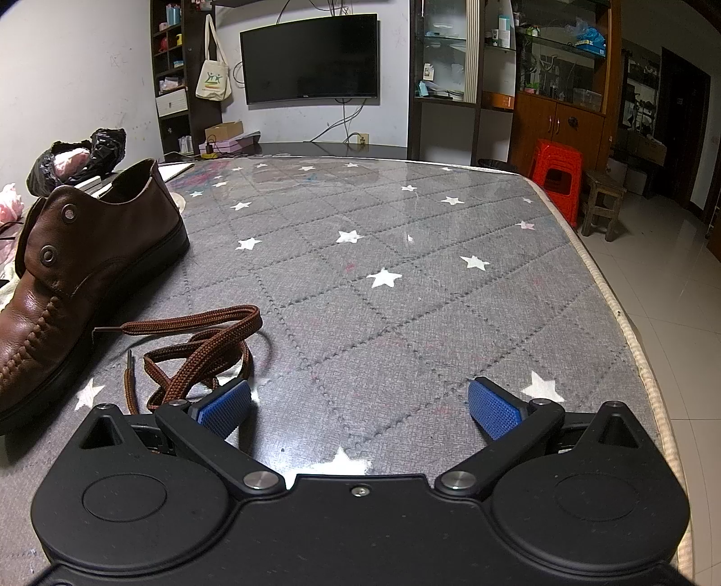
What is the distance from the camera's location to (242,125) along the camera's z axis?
7.522 ft

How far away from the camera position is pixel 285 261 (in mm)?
241

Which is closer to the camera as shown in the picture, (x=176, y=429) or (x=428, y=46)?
(x=176, y=429)

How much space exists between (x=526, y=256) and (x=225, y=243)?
0.25 metres

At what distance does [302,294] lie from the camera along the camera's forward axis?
209 millimetres

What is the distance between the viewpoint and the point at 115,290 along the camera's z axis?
0.18 metres

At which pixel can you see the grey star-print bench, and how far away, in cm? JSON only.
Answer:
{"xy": [405, 307], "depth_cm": 19.8}

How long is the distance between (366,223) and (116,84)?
262.0 centimetres

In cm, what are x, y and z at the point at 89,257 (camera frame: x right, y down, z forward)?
(-16.6, -2.6, 15.5)

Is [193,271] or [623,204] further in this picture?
[623,204]

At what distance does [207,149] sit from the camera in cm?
210.0

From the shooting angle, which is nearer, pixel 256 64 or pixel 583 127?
pixel 583 127

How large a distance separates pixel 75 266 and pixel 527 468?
226 millimetres

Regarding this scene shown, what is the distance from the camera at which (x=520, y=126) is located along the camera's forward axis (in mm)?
1720

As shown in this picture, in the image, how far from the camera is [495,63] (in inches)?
59.12

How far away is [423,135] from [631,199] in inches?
92.67

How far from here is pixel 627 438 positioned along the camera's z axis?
0.06m

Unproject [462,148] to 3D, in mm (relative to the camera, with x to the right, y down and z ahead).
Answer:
(636, -950, 1894)
